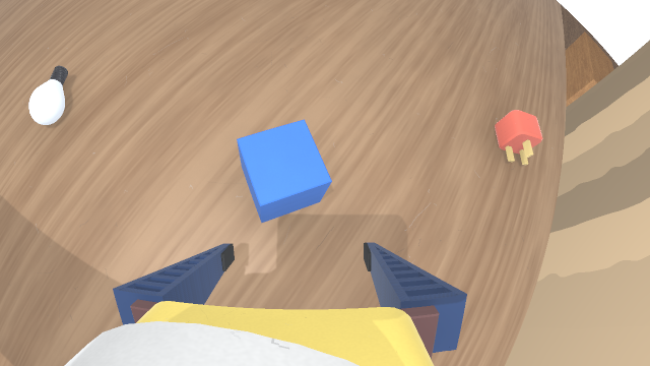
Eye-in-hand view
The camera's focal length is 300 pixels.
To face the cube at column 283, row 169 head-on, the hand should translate 1.0 cm left and 4.4 cm up.
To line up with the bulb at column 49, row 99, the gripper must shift left.
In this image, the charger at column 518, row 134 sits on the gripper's right.
